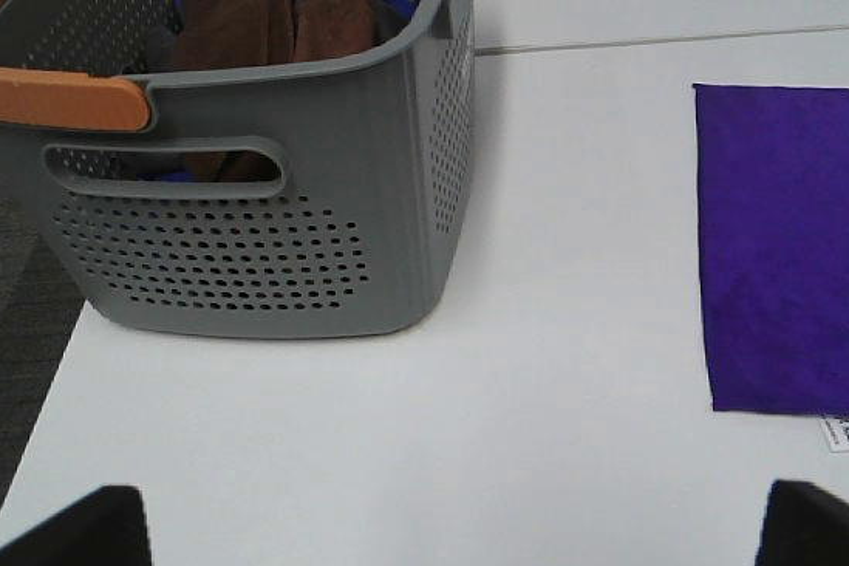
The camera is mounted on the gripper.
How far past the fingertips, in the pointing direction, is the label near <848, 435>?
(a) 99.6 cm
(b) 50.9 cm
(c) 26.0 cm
(c)
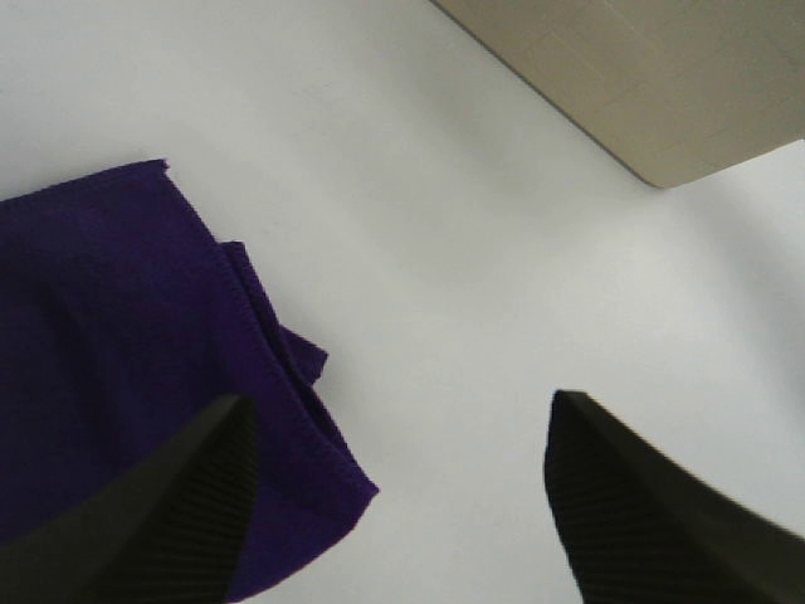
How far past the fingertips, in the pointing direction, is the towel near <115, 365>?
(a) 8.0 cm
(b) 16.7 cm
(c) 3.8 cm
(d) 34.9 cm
(a)
